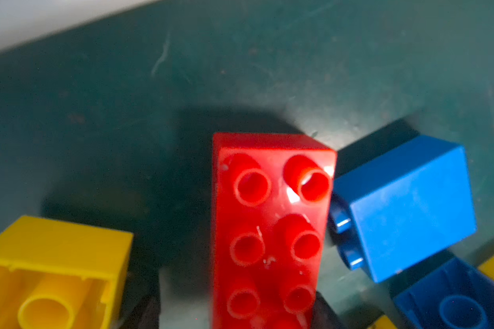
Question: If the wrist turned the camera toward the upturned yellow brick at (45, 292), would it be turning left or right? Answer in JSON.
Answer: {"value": "left"}

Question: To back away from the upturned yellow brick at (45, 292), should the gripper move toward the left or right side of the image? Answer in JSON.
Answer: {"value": "right"}

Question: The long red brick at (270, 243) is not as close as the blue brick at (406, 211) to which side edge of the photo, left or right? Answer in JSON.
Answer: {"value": "right"}

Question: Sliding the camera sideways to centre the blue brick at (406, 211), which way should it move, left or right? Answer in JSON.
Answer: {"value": "right"}

